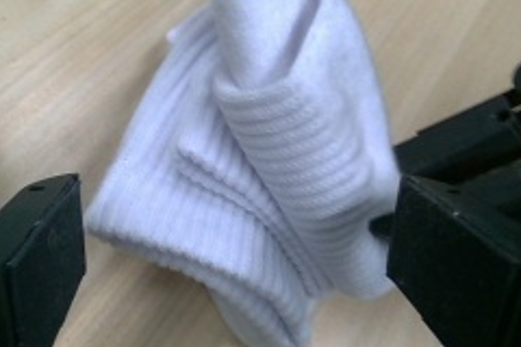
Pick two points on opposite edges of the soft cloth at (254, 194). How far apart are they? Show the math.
Actual size ≈ 6.5 cm
Edges: (194, 277), (364, 44)
Apparent size = sqrt((364 - 194)^2 + (277 - 44)^2) = 288 px
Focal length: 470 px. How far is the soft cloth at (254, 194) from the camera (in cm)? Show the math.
Distance = focal length * actual size / apparent size = 470 * 6.5 / 288 = 10.6 cm
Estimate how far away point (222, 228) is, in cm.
11.2
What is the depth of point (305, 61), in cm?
9.3
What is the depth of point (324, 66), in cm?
9.5
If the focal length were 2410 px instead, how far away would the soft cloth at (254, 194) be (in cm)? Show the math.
Distance = focal length * actual size / apparent size = 2410 * 6.5 / 288 = 54.4 cm
